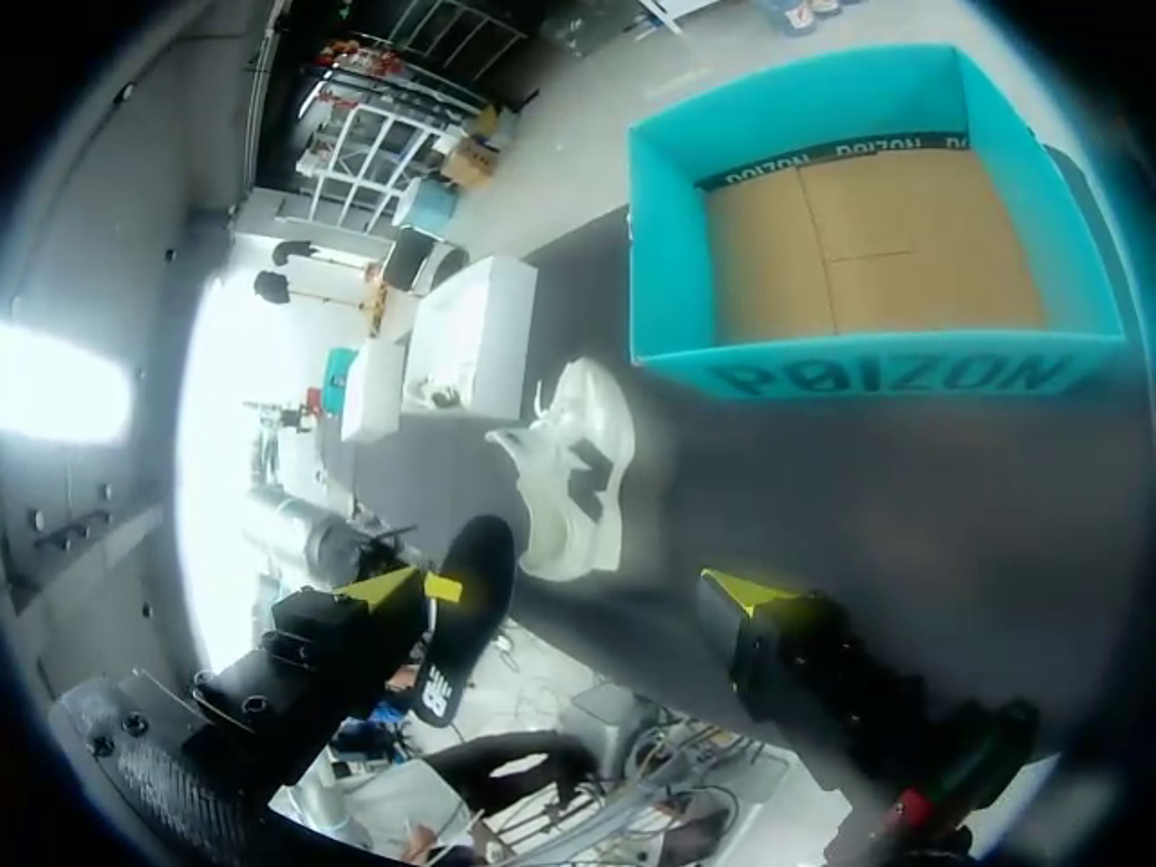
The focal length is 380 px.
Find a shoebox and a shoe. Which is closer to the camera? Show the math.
Shoebox: at (857, 226), depth ≈ 26.4 cm
Shoe: at (571, 456), depth ≈ 44.9 cm
Depths: 26.4 < 44.9
Closer to the camera: shoebox
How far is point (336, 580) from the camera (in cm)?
37.6
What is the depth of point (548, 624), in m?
0.566
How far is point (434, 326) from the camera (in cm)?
81.9
